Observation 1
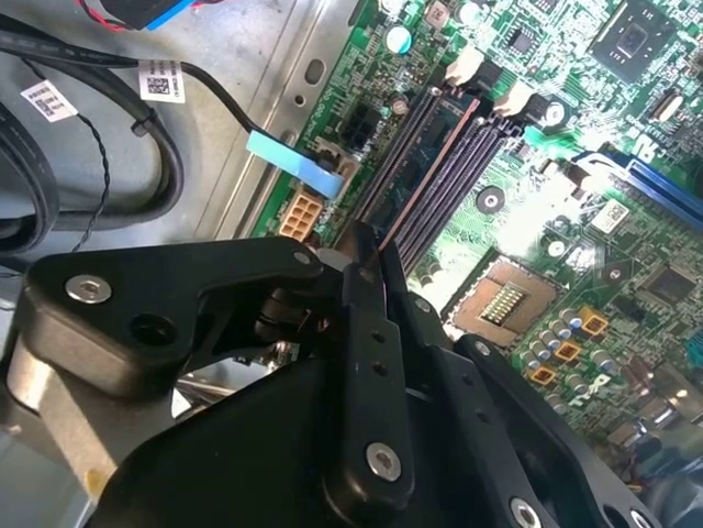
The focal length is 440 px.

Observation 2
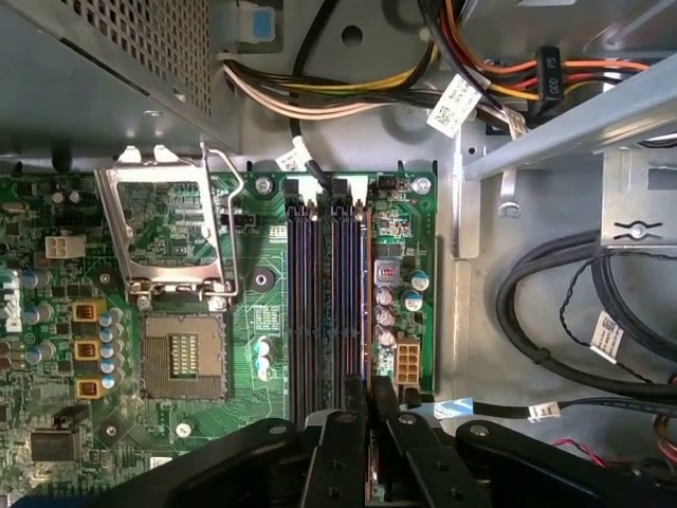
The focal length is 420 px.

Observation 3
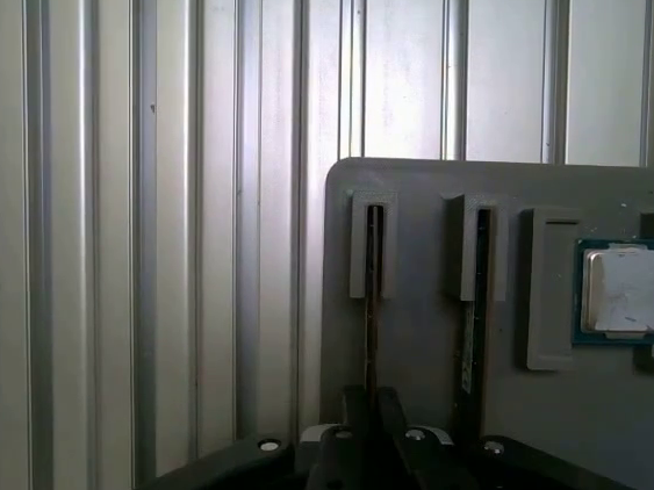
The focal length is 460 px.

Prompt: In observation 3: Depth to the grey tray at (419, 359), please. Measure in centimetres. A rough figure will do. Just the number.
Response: 16

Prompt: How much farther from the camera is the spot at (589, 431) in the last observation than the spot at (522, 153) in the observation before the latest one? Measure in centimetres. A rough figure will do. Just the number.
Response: 4

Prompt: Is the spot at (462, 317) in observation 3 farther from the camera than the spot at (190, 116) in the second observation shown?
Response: Yep.

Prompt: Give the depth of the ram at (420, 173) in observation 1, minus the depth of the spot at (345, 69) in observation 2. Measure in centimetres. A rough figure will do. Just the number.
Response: -3

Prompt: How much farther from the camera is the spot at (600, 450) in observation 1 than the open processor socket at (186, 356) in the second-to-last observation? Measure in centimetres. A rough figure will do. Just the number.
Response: 6

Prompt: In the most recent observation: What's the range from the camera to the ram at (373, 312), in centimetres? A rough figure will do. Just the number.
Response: 16

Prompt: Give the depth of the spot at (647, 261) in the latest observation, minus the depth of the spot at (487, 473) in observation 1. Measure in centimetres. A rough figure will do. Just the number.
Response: 9

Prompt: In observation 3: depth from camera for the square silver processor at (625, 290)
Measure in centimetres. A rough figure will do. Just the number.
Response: 15

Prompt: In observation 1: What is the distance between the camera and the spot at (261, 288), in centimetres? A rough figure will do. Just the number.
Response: 10

